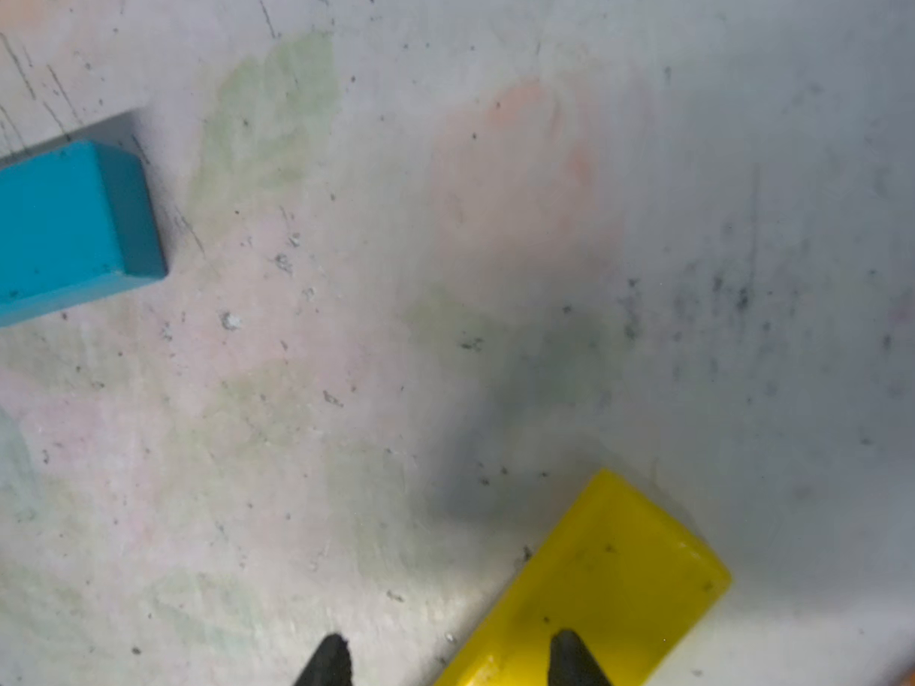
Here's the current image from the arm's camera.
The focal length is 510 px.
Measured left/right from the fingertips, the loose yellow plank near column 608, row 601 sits 3.6 centimetres to the right.
